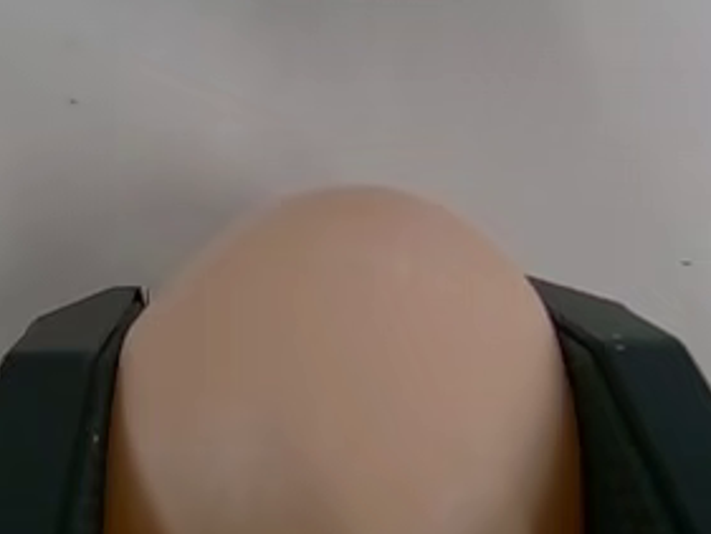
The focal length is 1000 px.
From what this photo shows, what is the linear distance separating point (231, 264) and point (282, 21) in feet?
0.245

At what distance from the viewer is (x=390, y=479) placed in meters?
0.068

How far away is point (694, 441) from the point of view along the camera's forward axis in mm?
69

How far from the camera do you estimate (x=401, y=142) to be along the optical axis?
13.6 centimetres

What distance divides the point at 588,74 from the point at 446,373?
0.090 meters

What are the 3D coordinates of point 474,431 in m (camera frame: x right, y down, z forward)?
(0.008, 0.011, 0.071)

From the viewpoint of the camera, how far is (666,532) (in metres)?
0.064

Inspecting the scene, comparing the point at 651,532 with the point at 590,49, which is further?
the point at 590,49

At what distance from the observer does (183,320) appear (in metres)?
0.075

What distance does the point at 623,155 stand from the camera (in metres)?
0.143

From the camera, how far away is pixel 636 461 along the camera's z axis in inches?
2.69

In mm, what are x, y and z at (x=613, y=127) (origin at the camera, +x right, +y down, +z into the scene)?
(36, -20, 146)

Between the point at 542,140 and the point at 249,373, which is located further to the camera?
the point at 542,140

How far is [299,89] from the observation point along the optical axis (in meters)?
0.137

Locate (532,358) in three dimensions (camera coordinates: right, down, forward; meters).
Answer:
(0.013, 0.007, 0.077)

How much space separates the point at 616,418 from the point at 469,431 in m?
0.010

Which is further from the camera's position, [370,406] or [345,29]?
[345,29]

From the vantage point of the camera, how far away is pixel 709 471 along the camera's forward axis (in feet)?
0.219

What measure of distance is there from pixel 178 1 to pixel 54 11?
0.018m

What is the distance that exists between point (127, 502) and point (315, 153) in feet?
0.235
